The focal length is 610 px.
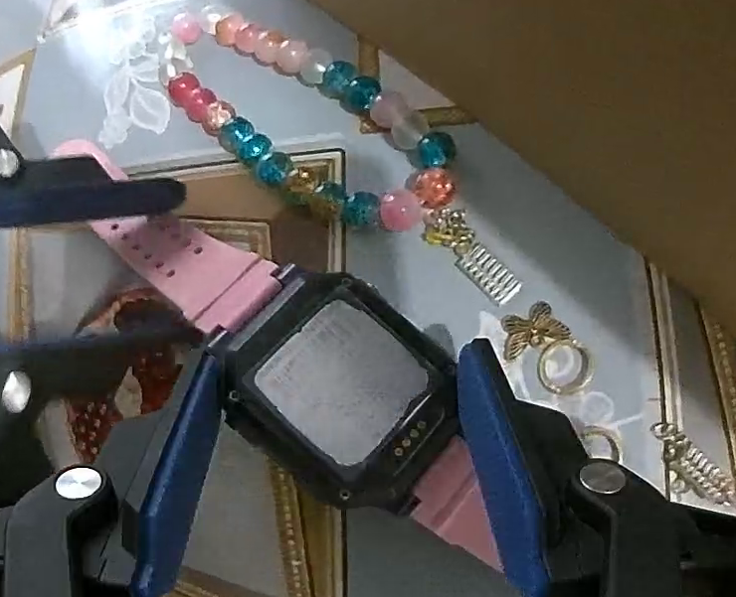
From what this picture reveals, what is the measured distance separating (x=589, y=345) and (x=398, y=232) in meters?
0.062

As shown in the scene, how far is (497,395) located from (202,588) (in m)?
0.123

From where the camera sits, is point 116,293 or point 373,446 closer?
point 373,446

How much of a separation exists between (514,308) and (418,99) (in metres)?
0.071

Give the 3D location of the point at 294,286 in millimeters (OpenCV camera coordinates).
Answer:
(-13, -2, 109)

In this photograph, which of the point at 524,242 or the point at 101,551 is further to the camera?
the point at 524,242

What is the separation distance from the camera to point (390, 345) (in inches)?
4.25

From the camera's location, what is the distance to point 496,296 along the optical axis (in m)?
0.160

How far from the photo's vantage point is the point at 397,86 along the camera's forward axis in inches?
7.20

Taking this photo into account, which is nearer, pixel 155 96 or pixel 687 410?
pixel 687 410

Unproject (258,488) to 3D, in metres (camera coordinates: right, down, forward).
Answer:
(-0.030, 0.054, 0.165)

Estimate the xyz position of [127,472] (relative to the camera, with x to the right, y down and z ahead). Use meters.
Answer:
(-0.031, 0.024, 0.074)

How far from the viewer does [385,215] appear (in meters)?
0.171

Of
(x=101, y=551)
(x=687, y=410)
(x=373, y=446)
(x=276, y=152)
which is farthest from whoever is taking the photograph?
(x=276, y=152)

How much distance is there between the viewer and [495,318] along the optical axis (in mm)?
159

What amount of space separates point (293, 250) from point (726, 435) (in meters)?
0.133

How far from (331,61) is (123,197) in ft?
0.279

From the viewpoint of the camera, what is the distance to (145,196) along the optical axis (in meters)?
0.143

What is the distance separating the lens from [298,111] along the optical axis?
191 millimetres

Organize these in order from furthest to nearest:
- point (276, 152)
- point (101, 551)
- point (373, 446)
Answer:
1. point (276, 152)
2. point (373, 446)
3. point (101, 551)

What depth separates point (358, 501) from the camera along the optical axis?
100 mm

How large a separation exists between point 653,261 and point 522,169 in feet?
0.150

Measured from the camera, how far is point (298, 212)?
0.183 m
